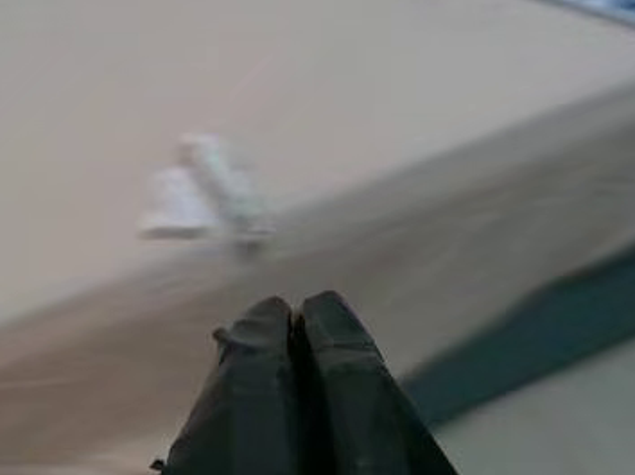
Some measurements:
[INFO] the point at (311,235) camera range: 23.8 inches
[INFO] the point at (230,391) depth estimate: 2.9 inches
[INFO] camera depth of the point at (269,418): 2.8 inches
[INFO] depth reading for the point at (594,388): 37.5 inches
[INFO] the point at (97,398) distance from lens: 23.4 inches
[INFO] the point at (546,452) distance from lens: 35.5 inches
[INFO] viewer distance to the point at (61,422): 23.3 inches
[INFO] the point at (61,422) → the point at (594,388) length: 26.2 inches
